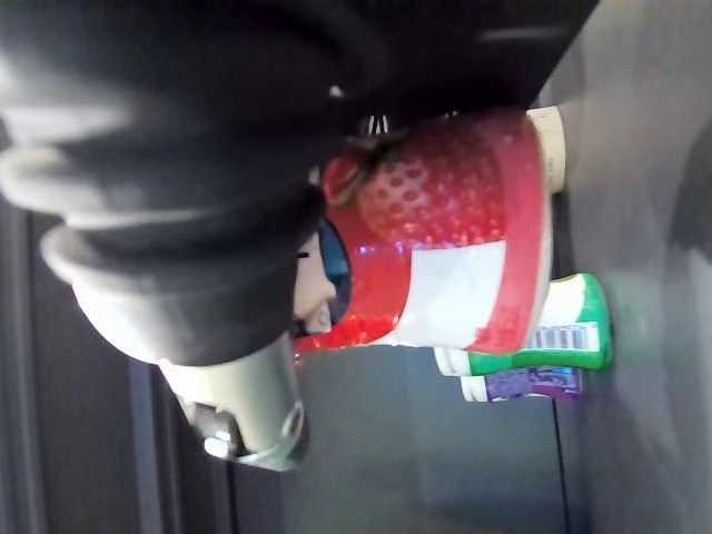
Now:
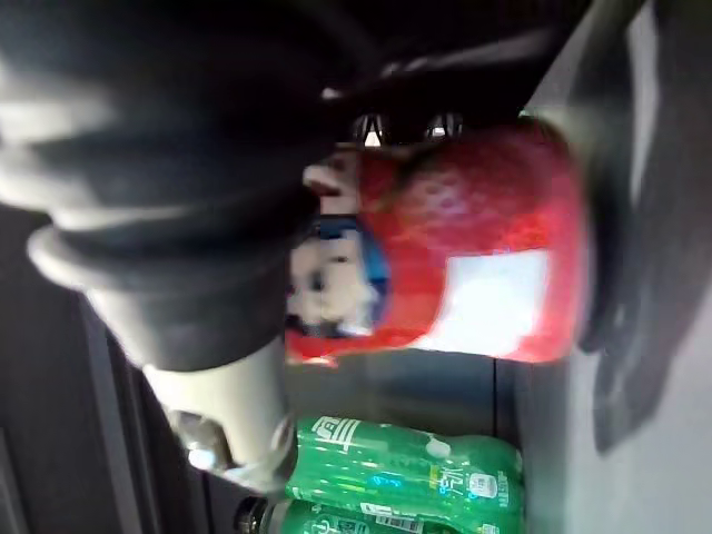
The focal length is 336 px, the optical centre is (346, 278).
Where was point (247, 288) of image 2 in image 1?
on the gripper
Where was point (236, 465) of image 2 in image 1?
on the gripper
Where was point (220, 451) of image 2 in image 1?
on the gripper
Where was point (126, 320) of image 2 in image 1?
on the gripper
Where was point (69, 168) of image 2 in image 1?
on the gripper
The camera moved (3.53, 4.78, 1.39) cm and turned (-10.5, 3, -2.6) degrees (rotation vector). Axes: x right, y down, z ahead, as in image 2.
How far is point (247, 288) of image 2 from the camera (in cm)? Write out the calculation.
In image 1: it moves with the camera, so can't triangulate
Depth by eye ≈ 6.3 cm
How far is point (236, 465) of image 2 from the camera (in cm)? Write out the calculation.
In image 1: it moves with the camera, so can't triangulate
Depth by eye ≈ 8.6 cm
